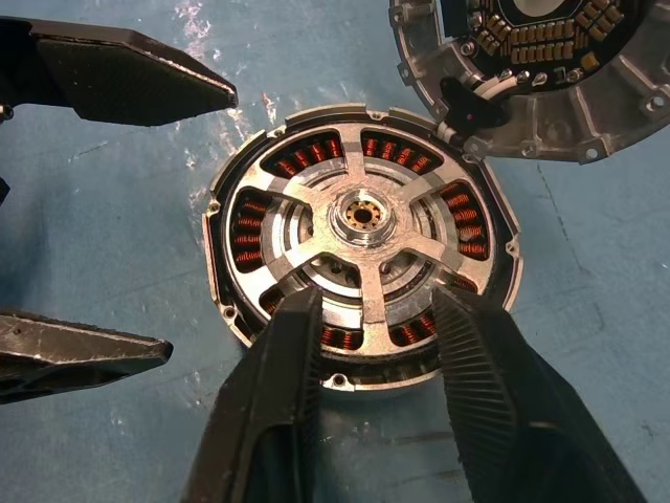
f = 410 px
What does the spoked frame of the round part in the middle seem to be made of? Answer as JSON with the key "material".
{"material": "metal"}

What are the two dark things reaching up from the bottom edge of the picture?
Gripper fingers

Of point (170, 195) and the spoked rotor near (362, 276), which is a longer way from the camera? Reply in plain English.
Point (170, 195), by depth.

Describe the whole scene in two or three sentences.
A round, spoked motor-like part lies on a worn blue surface, with reddish windings showing through its openings. Another round piece carrying electronic components is partly visible at the upper right. Dark gripper fingers reach in from the left and from the bottom.

